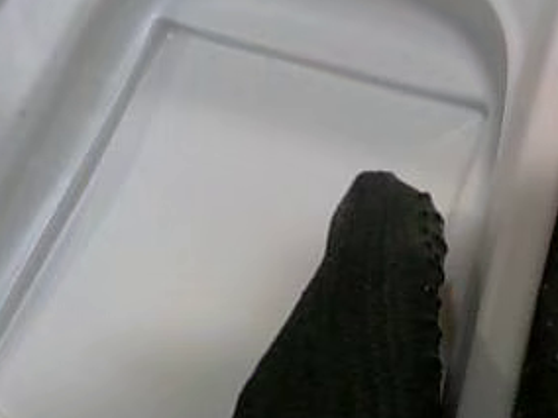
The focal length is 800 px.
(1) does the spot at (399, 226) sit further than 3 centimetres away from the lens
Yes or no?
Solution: yes
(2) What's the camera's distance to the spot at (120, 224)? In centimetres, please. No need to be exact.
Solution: Around 13 centimetres.
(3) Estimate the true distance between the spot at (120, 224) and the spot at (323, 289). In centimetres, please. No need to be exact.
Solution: roughly 7 centimetres
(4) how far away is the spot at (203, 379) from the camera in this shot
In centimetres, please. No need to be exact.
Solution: The depth is 12 centimetres.
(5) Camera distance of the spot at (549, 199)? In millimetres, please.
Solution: Roughly 75 millimetres from the viewpoint.
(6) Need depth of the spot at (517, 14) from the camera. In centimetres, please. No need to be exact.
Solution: The spot at (517, 14) sits about 11 centimetres away.
